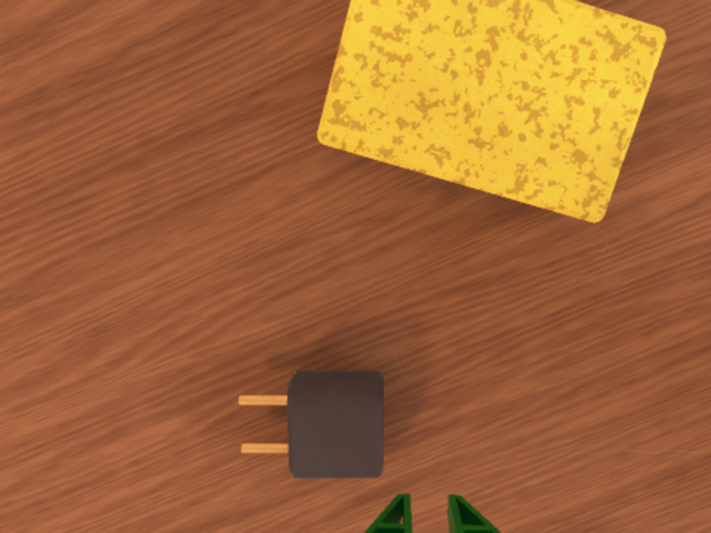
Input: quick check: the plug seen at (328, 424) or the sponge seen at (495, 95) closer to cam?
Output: the sponge
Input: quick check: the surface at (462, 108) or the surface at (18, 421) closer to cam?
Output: the surface at (462, 108)
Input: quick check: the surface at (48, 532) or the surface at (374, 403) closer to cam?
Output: the surface at (374, 403)
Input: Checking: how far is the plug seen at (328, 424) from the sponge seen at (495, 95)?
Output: 123 millimeters
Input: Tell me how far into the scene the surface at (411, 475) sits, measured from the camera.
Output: 228 millimeters
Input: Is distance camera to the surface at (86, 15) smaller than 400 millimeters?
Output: yes
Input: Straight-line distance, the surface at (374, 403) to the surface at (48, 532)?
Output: 148 millimeters
